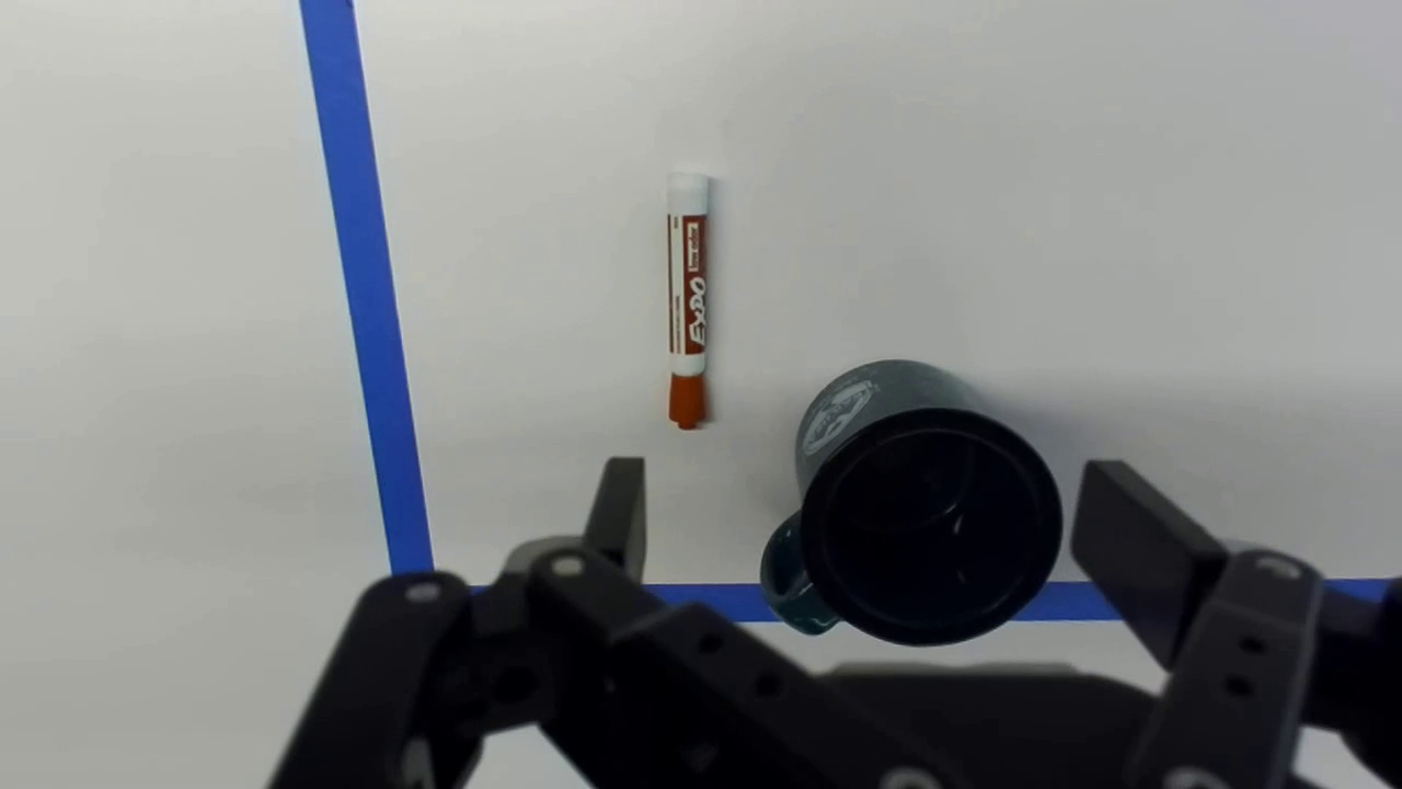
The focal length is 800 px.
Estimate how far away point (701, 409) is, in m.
0.398
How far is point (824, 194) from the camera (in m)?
0.369
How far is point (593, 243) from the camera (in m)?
0.379
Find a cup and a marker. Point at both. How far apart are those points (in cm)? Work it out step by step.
Cup: pixel (917, 546), depth ~ 38.4 cm
Marker: pixel (688, 187), depth ~ 36.6 cm
Gap in the image plane ~ 19.9 cm
Depth gap = 38.4 - 36.6 = 1.8 cm
Total distance = sqrt(gap in the image plane**2 + depth gap**2) = sqrt(19.9**2 + 1.8**2) = 20.0 cm
